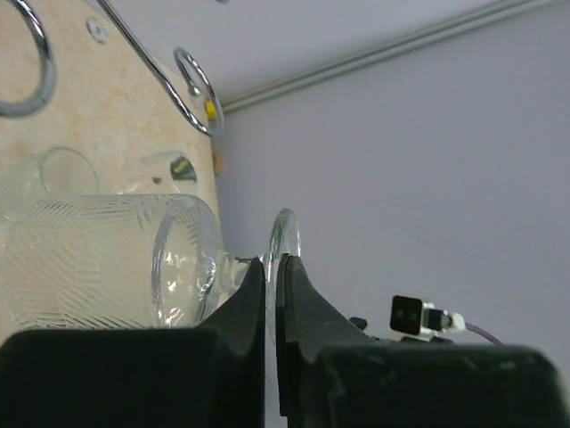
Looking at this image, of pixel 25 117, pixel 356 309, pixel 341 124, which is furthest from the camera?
pixel 341 124

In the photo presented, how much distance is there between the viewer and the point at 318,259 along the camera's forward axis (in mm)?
856

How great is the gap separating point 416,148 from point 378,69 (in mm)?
204

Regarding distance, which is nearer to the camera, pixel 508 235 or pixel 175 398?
pixel 175 398

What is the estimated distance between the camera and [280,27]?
2.456 feet

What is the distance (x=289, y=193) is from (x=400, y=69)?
0.37m

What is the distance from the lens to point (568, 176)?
0.71m

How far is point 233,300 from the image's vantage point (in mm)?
98

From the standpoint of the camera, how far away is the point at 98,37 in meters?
0.62

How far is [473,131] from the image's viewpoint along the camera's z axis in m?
0.78

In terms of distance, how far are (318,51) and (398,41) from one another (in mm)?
176

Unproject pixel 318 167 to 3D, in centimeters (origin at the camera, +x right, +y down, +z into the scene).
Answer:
(7.6, -10.7, 88.7)

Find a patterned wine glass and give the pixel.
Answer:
(100,264)

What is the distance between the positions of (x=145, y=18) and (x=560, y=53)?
0.78 meters

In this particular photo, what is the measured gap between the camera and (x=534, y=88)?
2.469 ft

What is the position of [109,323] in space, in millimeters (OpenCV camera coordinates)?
(-68, 42, 148)

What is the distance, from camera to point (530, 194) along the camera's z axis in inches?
28.63

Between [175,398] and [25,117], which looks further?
[25,117]
